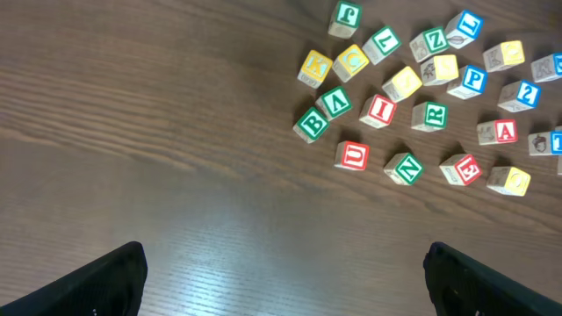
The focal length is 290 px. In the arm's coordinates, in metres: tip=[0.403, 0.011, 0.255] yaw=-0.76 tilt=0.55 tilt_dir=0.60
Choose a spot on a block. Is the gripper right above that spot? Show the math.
Block: at (504, 56)
Going straight down, the gripper lands at: (255, 201)
Gap right in the image ~ 0.320 m
Gap up in the image ~ 0.191 m
Image right, in the arm's axes = (cos(yaw), sin(yaw)) = (cos(-0.76), sin(-0.76)) = (0.725, -0.689)
Image up, in the arm's axes = (-sin(yaw), cos(yaw)) = (0.689, 0.725)
Move = gap right * image right + gap up * image up = 0.320 * (0.725, -0.689) + 0.191 * (0.689, 0.725) = (0.364, -0.082) m
Goal = tip + move = (0.403, 0.011) + (0.364, -0.082) = (0.767, -0.071) m
Length of the move = sqrt(0.364**2 + (-0.082)**2) = 0.373 m
Lined up (within 0.02 m)? 0.373 >= 0.02, so no
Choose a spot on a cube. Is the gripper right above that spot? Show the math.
Cube: at (463, 29)
Going straight down, the gripper lands at: (255, 201)
Gap right in the image ~ 0.262 m
Gap up in the image ~ 0.223 m
Image right, in the arm's axes = (cos(yaw), sin(yaw)) = (cos(-0.76), sin(-0.76)) = (0.725, -0.689)
Image up, in the arm's axes = (-sin(yaw), cos(yaw)) = (0.689, 0.725)
Move = gap right * image right + gap up * image up = 0.262 * (0.725, -0.689) + 0.223 * (0.689, 0.725) = (0.344, -0.019) m
Goal = tip + move = (0.403, 0.011) + (0.344, -0.019) = (0.747, -0.008) m
Length of the move = sqrt(0.344**2 + (-0.019)**2) = 0.345 m
Lined up (within 0.02 m)? 0.345 >= 0.02, so no
